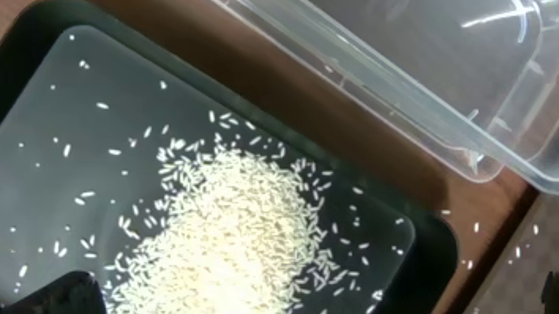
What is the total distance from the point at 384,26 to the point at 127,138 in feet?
0.548

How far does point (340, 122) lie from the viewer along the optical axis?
31.7 centimetres

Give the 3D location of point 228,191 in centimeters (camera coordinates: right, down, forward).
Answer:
(-3.0, 2.0, 30.8)

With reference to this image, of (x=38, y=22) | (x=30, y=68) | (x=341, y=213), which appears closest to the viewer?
(x=38, y=22)

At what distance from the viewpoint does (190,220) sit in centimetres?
30.7

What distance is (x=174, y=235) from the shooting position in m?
0.306

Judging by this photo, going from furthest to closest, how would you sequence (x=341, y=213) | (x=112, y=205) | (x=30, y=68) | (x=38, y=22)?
(x=341, y=213) → (x=112, y=205) → (x=30, y=68) → (x=38, y=22)

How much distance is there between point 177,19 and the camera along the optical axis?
293mm

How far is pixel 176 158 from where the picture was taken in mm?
301

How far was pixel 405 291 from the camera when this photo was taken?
32.9 centimetres

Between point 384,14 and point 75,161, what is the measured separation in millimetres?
200

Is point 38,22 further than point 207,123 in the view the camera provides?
No

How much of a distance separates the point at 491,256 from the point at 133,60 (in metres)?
0.264

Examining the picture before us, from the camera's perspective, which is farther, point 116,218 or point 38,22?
point 116,218

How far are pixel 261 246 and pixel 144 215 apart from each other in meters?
0.070

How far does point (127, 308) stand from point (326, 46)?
189 millimetres

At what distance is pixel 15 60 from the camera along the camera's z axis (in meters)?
0.264

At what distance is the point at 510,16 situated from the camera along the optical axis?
32.3cm

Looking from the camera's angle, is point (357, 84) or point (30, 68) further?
point (357, 84)

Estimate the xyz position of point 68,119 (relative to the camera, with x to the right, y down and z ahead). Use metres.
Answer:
(-0.115, -0.021, 0.288)

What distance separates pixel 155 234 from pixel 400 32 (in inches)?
7.52

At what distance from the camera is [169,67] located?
11.48 inches

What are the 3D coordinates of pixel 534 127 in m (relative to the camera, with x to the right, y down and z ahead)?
(0.174, -0.020, 0.336)
